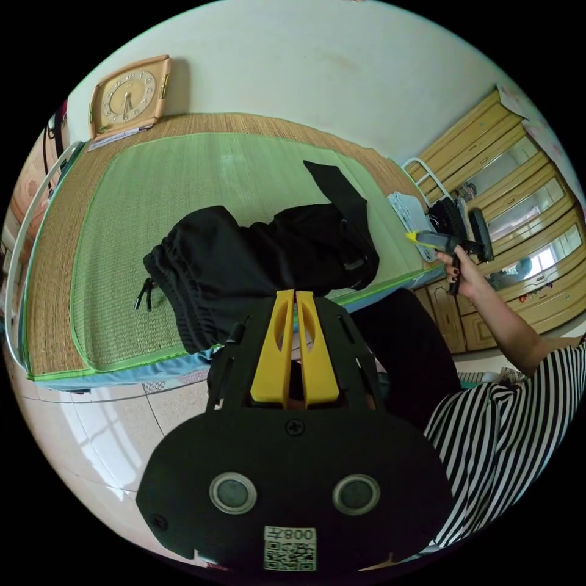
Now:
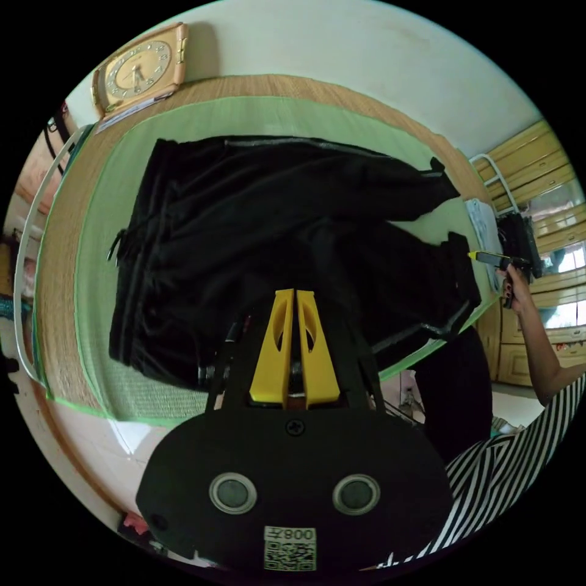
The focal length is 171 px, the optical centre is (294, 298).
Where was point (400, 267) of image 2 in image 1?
[314, 235]
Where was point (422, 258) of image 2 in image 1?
[335, 230]
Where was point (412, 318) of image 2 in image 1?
[330, 269]
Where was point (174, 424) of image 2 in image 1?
[144, 359]
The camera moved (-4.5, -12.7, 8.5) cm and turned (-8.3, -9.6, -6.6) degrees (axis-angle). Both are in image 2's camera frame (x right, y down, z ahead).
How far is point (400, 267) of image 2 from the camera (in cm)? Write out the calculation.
Match in image 1: (314, 235)
Lens distortion: too large to triangulate
Depth ≈ 23.1 cm
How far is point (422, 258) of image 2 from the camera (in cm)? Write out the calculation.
Match in image 1: (335, 230)
Lens distortion: too large to triangulate
Depth ≈ 24.5 cm
